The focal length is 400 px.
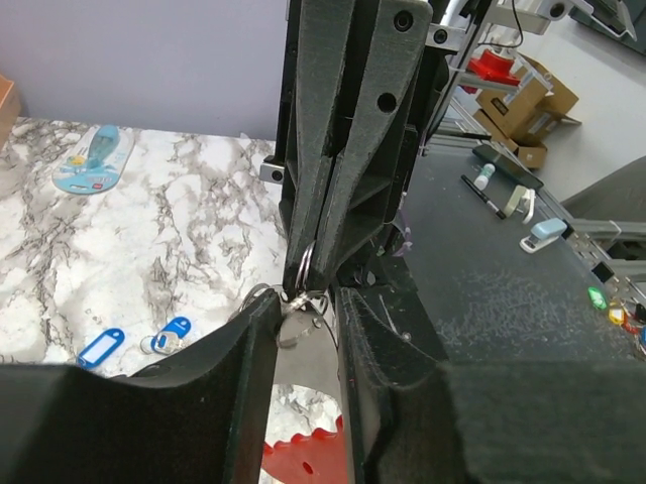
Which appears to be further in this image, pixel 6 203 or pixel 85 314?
pixel 6 203

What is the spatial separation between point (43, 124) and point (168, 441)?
2.373ft

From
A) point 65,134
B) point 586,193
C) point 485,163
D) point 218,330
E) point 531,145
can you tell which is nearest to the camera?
point 218,330

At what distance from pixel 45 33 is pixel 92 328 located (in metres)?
0.46

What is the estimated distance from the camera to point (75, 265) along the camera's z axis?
1.459ft

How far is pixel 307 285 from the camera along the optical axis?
0.14 m

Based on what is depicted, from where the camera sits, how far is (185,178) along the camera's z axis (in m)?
0.60

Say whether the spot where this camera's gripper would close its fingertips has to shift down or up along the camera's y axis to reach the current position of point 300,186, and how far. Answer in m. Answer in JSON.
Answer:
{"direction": "up", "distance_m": 0.041}

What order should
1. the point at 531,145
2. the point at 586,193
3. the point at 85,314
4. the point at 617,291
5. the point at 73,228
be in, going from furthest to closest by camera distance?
1. the point at 531,145
2. the point at 586,193
3. the point at 617,291
4. the point at 73,228
5. the point at 85,314

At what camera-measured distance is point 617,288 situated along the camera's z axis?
68.0cm

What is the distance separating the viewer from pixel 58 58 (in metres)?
0.59

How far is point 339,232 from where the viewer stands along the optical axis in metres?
0.14

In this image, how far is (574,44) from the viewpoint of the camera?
235.7cm

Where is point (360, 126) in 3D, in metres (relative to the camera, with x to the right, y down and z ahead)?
(0.013, -0.047, 0.154)

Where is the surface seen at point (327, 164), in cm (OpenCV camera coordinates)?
(0.0, -3.1, 15.0)

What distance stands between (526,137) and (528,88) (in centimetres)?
30.9

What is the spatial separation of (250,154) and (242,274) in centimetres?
27.4

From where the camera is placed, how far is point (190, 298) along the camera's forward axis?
1.490 ft

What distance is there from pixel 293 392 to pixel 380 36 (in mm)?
348

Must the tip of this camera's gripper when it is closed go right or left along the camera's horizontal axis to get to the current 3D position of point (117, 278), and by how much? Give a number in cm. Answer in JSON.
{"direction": "left", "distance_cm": 23.1}

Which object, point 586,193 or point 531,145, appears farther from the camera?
point 531,145

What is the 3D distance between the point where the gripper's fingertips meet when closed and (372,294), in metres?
0.39

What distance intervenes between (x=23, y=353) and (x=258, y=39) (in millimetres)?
545

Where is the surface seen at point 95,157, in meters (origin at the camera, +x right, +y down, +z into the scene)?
(-0.329, -0.127, 0.557)

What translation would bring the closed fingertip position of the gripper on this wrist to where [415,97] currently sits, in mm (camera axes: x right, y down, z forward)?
(50, -91, 41)

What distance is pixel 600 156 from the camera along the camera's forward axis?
2.24 meters

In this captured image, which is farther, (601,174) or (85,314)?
(601,174)
